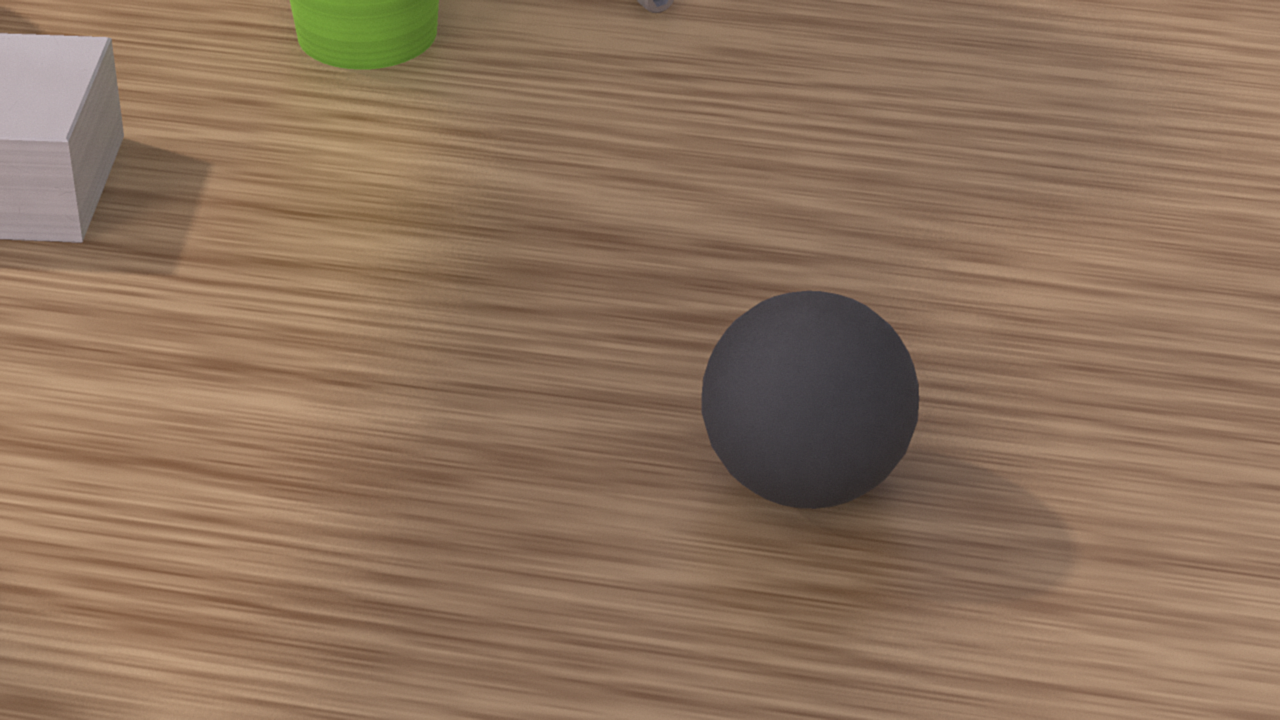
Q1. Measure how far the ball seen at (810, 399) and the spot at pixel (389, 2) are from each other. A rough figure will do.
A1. About 10 in.

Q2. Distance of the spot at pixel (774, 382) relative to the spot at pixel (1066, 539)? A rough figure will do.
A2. About 4 in.

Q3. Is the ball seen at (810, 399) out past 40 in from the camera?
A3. No.

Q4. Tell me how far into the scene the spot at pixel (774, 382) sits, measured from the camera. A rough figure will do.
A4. About 30 in.

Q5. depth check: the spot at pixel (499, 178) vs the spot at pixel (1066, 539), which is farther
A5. The spot at pixel (499, 178).

